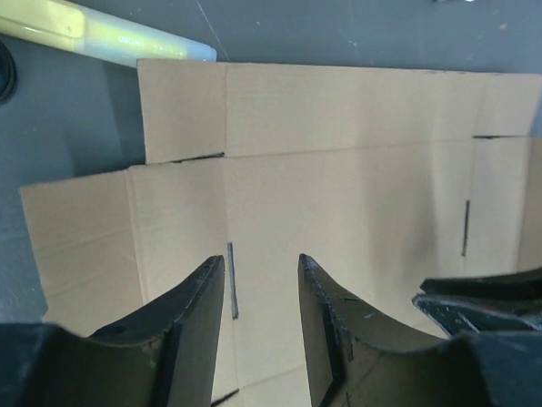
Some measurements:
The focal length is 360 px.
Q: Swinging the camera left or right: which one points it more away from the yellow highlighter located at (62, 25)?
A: right
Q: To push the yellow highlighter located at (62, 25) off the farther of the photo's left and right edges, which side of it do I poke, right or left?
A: left
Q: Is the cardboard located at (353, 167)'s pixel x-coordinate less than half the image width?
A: no
